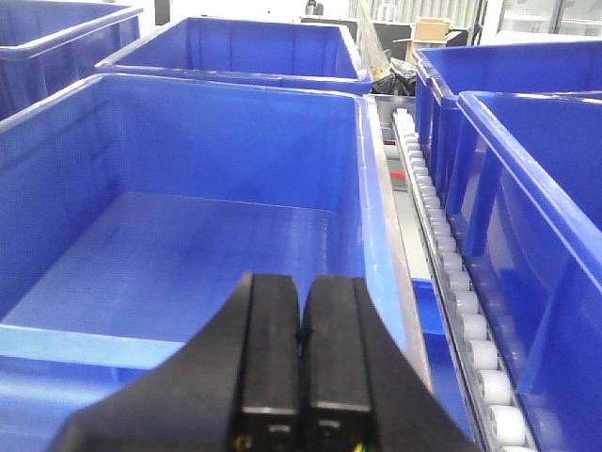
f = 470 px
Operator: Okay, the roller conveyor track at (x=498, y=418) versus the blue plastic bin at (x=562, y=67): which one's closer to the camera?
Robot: the roller conveyor track
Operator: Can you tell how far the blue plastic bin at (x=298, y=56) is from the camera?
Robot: 1016mm
